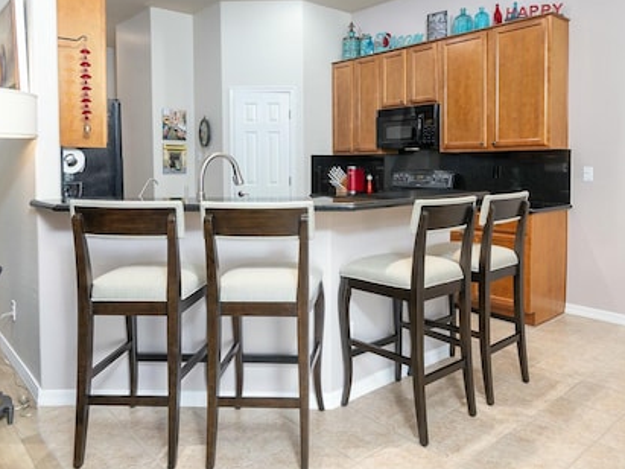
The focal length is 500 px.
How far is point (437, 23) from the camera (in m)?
4.789
